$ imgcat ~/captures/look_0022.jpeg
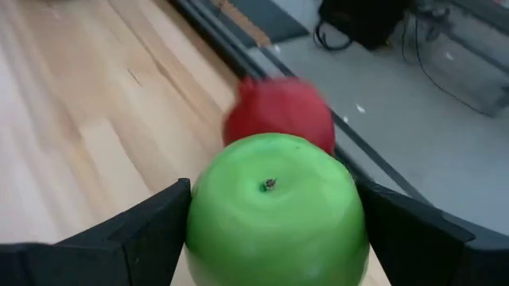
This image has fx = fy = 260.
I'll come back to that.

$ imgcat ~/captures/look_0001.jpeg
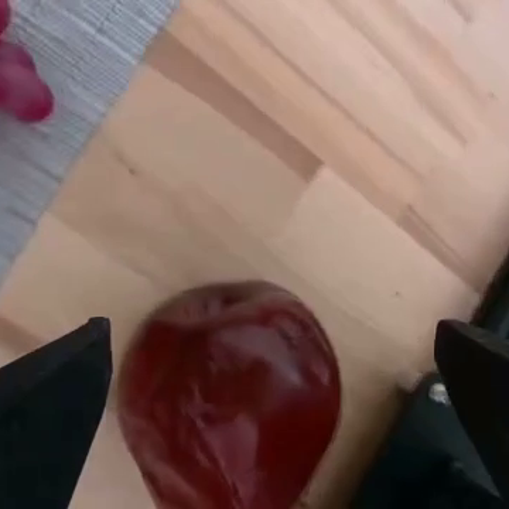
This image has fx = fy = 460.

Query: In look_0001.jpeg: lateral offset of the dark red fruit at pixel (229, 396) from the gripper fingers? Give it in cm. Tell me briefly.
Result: Should be 1.4 cm left.
